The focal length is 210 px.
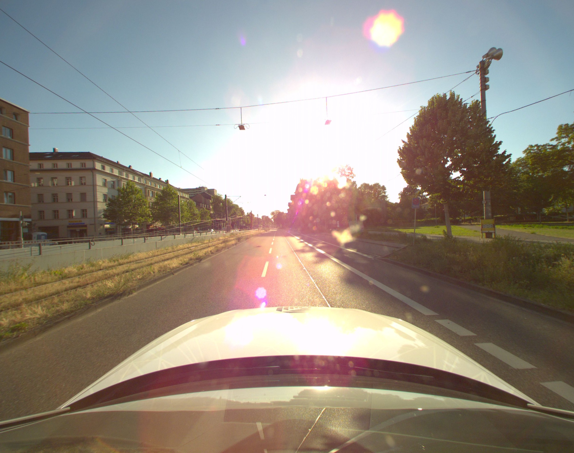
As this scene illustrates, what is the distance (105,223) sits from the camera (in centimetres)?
4687

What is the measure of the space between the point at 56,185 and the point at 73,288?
58502 mm

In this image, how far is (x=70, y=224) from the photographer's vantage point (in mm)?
44622

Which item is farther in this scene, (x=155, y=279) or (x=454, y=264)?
(x=454, y=264)

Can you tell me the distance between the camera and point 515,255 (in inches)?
262

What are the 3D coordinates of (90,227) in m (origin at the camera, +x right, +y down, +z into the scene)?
(-41.76, 0.51, 44.83)

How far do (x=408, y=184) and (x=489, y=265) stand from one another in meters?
6.55

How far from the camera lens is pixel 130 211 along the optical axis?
4382 cm

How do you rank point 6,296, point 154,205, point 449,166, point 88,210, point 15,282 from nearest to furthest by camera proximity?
point 6,296
point 15,282
point 449,166
point 88,210
point 154,205

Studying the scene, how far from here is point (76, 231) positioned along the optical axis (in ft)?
170

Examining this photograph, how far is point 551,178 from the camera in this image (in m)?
31.4

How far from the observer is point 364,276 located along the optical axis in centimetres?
646

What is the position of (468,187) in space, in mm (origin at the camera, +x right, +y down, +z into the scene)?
(8039, -1679, 9714)

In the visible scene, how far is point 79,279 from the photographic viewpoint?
6.52m

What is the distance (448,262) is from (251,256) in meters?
8.30

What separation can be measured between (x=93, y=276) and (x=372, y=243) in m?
15.6

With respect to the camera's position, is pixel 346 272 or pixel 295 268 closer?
pixel 346 272

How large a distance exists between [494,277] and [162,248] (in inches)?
642

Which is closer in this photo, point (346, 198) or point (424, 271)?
point (424, 271)

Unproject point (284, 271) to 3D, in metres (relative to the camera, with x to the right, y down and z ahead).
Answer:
(-0.22, 1.54, 7.34)

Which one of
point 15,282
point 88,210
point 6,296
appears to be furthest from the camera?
point 88,210

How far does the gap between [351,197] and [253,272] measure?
63.5 ft

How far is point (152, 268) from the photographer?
7.00m
